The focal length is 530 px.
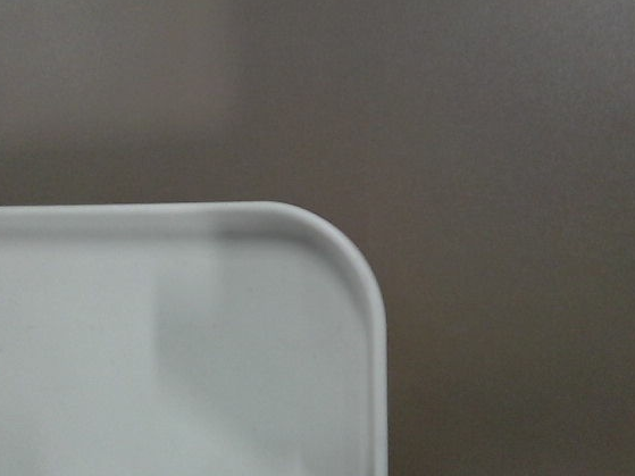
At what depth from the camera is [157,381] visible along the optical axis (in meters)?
0.18

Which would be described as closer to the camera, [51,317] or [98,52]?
[51,317]

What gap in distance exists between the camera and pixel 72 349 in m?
0.19

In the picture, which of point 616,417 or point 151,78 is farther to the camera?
point 151,78

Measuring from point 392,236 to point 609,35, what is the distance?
0.369 ft

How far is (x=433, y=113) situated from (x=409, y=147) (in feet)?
0.06

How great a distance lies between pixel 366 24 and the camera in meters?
0.22

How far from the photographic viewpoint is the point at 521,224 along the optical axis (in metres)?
0.20

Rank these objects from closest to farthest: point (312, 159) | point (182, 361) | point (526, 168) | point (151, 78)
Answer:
point (182, 361)
point (526, 168)
point (312, 159)
point (151, 78)

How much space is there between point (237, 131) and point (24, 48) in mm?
135

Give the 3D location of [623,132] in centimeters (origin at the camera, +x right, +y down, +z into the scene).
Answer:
(11.4, -4.0, 19.2)

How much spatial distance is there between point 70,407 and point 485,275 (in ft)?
0.52

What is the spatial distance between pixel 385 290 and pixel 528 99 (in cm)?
9.5

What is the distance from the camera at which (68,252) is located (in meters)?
0.19

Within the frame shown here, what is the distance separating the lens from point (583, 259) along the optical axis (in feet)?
0.64

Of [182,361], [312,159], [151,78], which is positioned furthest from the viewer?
[151,78]

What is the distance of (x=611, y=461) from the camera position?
0.631ft

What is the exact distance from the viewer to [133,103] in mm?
259

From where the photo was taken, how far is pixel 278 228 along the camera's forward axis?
0.558ft

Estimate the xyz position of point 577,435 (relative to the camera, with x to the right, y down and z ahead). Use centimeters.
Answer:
(9.8, 7.5, 19.6)

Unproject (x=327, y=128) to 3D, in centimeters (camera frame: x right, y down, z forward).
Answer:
(0.4, -4.7, 22.7)

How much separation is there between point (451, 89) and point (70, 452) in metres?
0.20

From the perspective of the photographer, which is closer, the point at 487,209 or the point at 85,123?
the point at 487,209
